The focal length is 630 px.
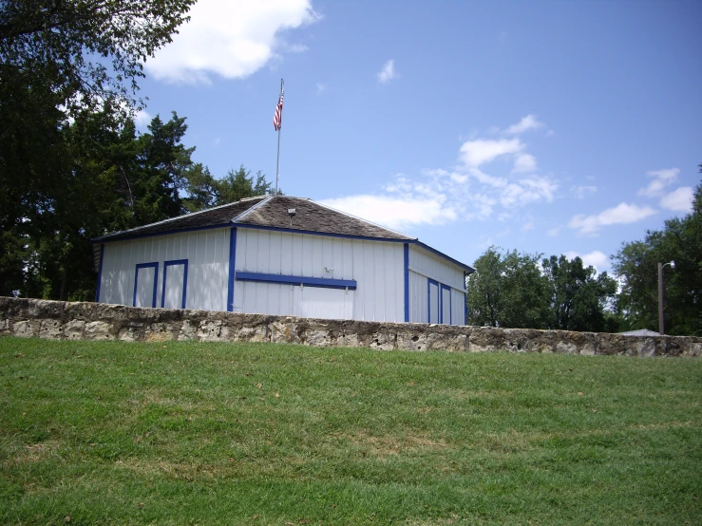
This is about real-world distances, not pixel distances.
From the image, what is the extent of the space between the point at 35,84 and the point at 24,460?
13874mm

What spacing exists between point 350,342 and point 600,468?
612 cm

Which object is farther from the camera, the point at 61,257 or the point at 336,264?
the point at 61,257

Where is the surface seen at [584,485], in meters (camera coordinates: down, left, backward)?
(2.52, -2.65, -7.10)

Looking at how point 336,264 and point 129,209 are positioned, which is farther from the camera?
point 129,209

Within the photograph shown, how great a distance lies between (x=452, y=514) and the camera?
6.29m

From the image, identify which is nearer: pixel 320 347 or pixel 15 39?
pixel 320 347

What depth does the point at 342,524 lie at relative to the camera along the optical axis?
5.89 meters

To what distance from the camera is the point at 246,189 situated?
4091 cm

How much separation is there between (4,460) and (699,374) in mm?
12475

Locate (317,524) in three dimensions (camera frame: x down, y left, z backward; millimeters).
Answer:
(2437, 310, -5840)

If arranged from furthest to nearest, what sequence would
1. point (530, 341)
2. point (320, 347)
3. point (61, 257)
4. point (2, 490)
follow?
1. point (61, 257)
2. point (530, 341)
3. point (320, 347)
4. point (2, 490)

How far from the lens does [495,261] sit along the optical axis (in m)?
62.8

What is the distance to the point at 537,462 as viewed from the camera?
766 cm

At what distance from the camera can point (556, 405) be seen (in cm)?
973

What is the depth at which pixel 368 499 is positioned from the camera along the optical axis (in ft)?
20.8

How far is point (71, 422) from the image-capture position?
285 inches

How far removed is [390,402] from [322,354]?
2.57 meters

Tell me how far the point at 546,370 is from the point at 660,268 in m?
29.1

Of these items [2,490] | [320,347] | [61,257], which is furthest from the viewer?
[61,257]

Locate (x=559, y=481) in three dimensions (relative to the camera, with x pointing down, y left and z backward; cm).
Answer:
(248, -237, -710)

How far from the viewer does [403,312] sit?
19.8 metres

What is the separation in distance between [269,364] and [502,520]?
5.18 m
